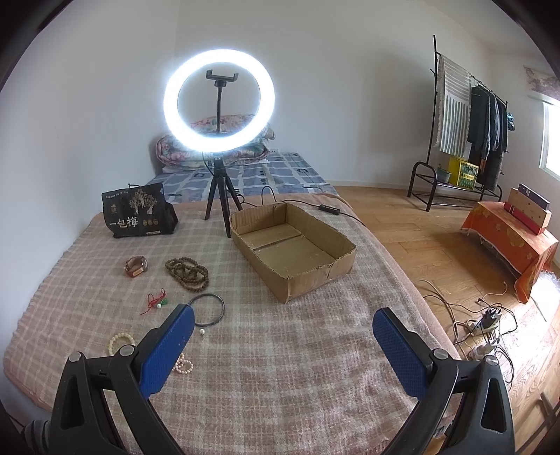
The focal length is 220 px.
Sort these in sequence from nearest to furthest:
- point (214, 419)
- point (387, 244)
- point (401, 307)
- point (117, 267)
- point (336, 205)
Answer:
point (214, 419) → point (401, 307) → point (117, 267) → point (336, 205) → point (387, 244)

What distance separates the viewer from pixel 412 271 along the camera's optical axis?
0.92 metres

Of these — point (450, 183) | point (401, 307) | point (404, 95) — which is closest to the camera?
point (401, 307)

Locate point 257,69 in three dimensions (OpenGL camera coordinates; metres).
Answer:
(-0.053, 0.386, -0.361)

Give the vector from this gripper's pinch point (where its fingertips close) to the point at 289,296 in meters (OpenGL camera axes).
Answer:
(0.011, -0.047, -0.205)

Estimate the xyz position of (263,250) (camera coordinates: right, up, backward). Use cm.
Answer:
(-4.1, -1.5, -47.6)

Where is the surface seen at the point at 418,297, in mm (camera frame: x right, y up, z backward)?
(282, -112, -368)

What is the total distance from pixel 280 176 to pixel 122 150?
2.755ft

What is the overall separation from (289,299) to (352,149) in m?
1.82

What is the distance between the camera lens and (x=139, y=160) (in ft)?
3.19

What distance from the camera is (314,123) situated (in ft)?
5.28

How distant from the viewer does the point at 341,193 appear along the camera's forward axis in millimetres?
1788

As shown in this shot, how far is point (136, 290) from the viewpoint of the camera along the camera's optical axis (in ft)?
1.18

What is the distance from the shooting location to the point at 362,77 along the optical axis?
1363 mm

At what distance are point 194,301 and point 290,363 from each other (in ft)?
0.65

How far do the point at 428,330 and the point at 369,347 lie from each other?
0.12 metres

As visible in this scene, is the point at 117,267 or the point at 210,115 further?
the point at 210,115

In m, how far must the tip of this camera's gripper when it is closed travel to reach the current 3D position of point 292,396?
0.18

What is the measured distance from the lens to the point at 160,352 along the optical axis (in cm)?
6.9

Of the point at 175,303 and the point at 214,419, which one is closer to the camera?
the point at 214,419

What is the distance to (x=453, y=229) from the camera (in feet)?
4.23

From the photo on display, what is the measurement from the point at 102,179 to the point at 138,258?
574 mm

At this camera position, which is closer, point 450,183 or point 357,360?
point 357,360

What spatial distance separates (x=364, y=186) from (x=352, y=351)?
198.5 centimetres

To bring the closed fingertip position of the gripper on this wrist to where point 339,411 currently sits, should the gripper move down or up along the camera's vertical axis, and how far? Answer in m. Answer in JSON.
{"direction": "down", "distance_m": 0.171}

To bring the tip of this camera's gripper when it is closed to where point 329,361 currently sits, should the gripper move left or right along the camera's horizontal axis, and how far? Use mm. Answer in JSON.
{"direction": "right", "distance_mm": 65}

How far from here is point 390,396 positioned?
207 millimetres
